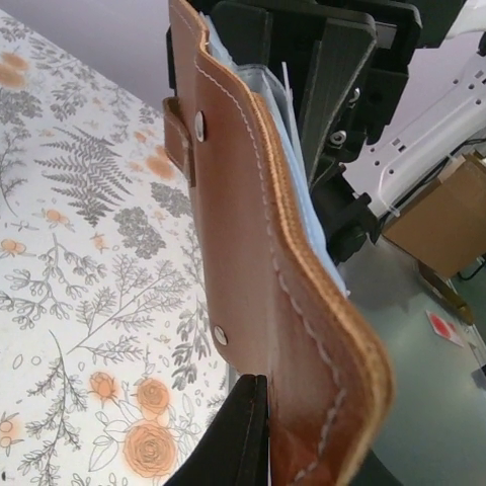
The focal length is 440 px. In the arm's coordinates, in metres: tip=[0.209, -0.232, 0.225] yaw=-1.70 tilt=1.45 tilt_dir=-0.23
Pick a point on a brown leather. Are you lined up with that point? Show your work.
Brown leather: at (302, 339)
Spot straight below the gripper: below the picture
Offset right in the picture ≈ -0.020 m
Offset up in the picture ≈ -0.016 m, ignoring height (the point only appears above the landing spot because of the viewpoint)
Picture right, in the arm's axes = (cos(yaw), sin(yaw)) = (cos(-1.70), sin(-1.70)) = (-0.129, -0.992)
Picture up, in the arm's axes = (-sin(yaw), cos(yaw)) = (0.992, -0.129)
Move = offset right × picture right + offset up × picture up = -0.020 × (-0.129, -0.992) + (-0.016) × (0.992, -0.129) = (-0.013, 0.022) m
Goal = tip + move = (0.209, -0.232) + (-0.013, 0.022) = (0.196, -0.210) m
Distance to move = √((-0.013)² + 0.022²) = 0.026 m
Lined up (within 0.02 m)? 0.026 ≥ 0.02, so no
